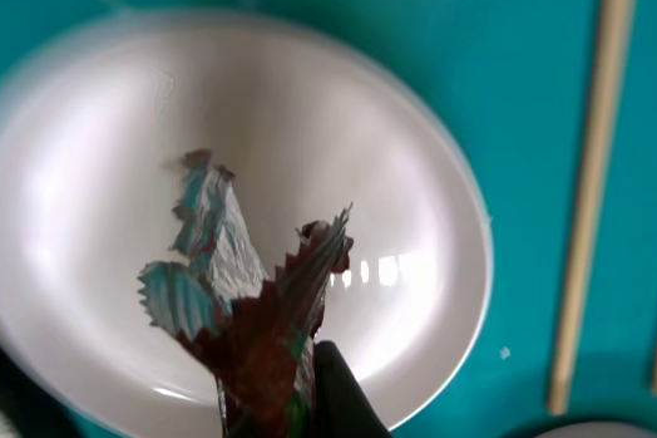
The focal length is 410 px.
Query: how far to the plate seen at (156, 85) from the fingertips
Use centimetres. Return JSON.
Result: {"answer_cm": 10.2}
